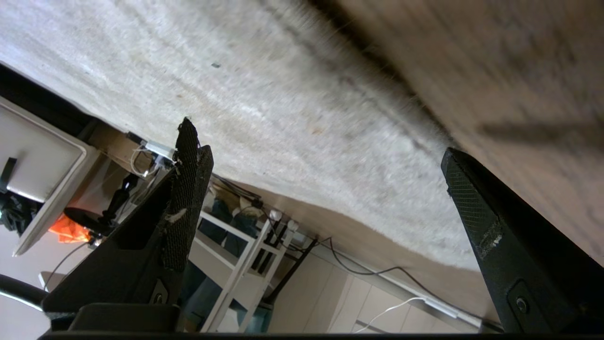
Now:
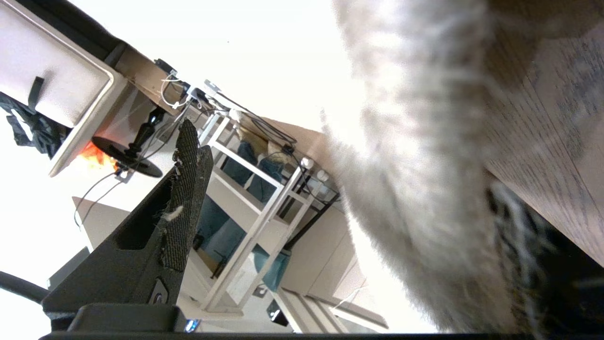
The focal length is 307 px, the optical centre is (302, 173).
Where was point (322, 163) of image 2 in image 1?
[290, 214]
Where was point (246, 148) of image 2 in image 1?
[219, 206]
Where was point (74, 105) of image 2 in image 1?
[46, 180]
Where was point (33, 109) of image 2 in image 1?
[4, 188]
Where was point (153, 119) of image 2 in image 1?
[126, 185]
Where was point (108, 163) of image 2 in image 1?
[81, 233]
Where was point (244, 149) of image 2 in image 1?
[218, 207]
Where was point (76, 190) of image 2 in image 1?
[46, 265]
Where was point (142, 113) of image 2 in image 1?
[115, 180]
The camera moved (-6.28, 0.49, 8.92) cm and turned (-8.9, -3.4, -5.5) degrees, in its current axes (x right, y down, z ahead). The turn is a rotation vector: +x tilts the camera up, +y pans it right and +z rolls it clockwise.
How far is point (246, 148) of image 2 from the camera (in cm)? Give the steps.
Same point in image 1: (219, 206)
Lens distortion: small
With the camera's turn undone = (219, 206) rotated by (8.9, 3.4, 5.5) degrees = (238, 151)
Shift in x = 238 - 246 = -8 px, too small to triangulate
Depth by eye ≈ 188.3 cm
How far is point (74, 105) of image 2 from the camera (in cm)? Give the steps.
Same point in image 1: (46, 180)
Lens distortion: small
With the camera's turn undone = (46, 180) rotated by (8.9, 3.4, 5.5) degrees = (75, 110)
Shift in y = 110 - 105 = 5 px, too small to triangulate
Depth by eye ≈ 120.3 cm
